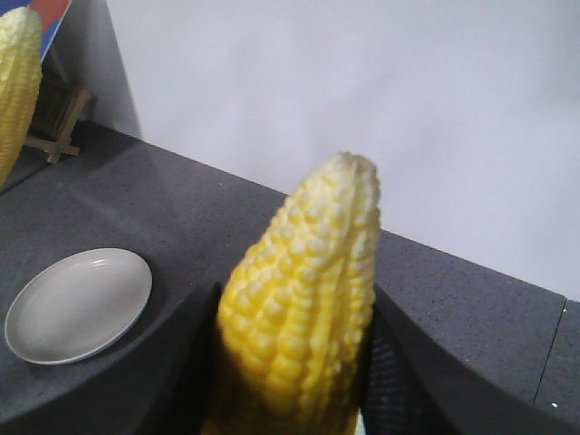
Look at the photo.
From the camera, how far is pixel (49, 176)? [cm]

about 97.7 cm

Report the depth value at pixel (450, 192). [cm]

about 62.4 cm

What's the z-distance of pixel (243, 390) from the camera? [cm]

about 9.7 cm

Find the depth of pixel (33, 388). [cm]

about 57.8 cm

